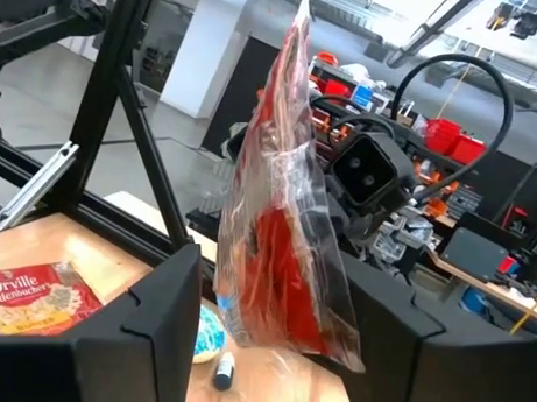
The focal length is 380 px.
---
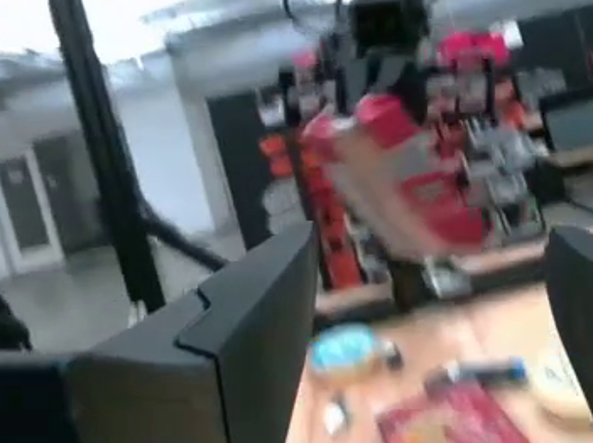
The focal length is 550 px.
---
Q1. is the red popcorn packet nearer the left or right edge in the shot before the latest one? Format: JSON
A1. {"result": "left"}

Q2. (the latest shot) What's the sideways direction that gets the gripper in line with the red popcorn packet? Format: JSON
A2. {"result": "right"}

